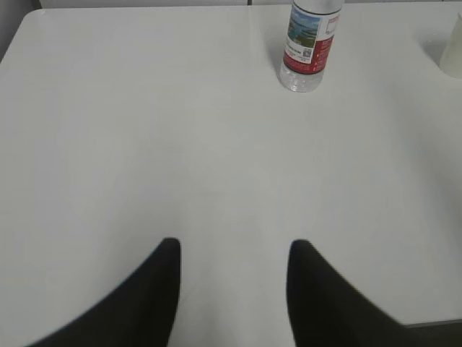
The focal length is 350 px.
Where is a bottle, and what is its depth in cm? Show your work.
Location: (313, 21)
Edges: (287, 39), (330, 47)
Apparent size = √((330 - 287)² + (47 - 39)²) = 44 px
Actual size ≈ 5.6 cm
Distance from the camera = focal length × actual size / apparent size = 350 × 5.6 / 44 = 44.5 cm
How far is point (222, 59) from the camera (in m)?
0.556
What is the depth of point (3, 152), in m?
0.425
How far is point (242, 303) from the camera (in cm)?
32.1
